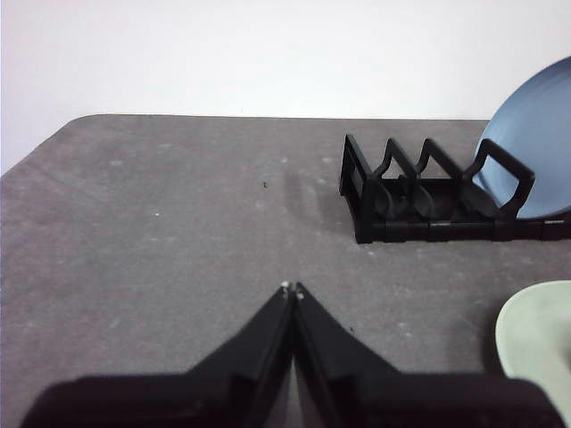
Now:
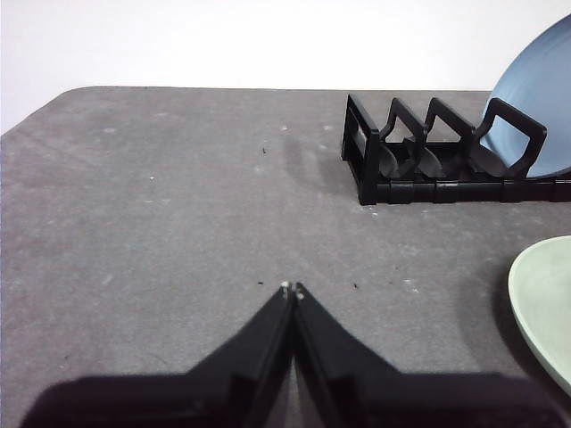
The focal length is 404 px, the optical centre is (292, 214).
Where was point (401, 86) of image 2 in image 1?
[399, 115]
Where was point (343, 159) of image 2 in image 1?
[341, 194]
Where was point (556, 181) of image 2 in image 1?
[545, 222]
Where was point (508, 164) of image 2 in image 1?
[499, 204]
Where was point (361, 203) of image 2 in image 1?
[358, 242]
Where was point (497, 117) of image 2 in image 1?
[488, 157]
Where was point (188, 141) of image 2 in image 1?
[192, 174]
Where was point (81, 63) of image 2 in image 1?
[88, 93]
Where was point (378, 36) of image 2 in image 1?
[376, 68]
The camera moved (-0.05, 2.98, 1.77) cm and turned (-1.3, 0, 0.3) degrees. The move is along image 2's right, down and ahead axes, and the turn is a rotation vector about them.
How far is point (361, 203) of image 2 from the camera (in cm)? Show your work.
Match in image 1: (358, 242)
Lens distortion: small
With the camera's turn undone = (358, 242) rotated by (1.3, 0, -0.3) degrees = (358, 232)
Shift in y = 232 - 203 = 29 px
Pixels from centre = 232 - 214 = 18 px
Depth = (focal length * move down - pixels from centre * move ahead) / shift = (404 * 2.98 - 18 * 1.77) / 29 = (1203.92 - 31.86) / 29 = 1172.06 / 29 = 40.4 cm
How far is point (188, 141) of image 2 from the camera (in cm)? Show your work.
Match in image 1: (192, 174)
Lens distortion: small
With the camera's turn undone = (192, 174) rotated by (1.3, 0, -0.3) degrees = (192, 165)
Shift in y = 165 - 141 = 24 px
Pixels from centre = 165 - 214 = -49 px
Depth = (focal length * move down - pixels from centre * move ahead) / shift = (404 * 2.98 - (-49) * 1.77) / 24 = (1203.92 - (-86.73)) / 24 = 1290.65 / 24 = 53.8 cm
